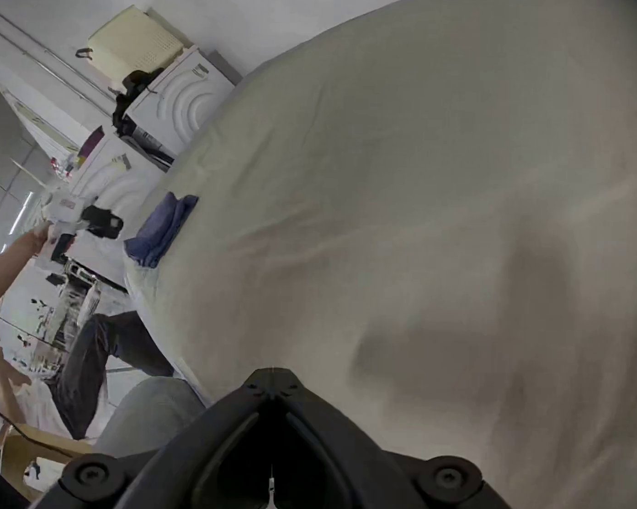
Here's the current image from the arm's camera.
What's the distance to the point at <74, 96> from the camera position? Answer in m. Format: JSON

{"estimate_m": 1.083}

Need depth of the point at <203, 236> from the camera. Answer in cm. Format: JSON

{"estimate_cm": 38.4}

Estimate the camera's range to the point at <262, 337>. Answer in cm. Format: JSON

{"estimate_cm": 22.7}

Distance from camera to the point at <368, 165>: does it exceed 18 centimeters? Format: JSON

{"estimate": true}

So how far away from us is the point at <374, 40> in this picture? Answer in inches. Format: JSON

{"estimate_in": 16.7}

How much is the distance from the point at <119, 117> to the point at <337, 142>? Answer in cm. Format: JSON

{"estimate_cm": 123.2}

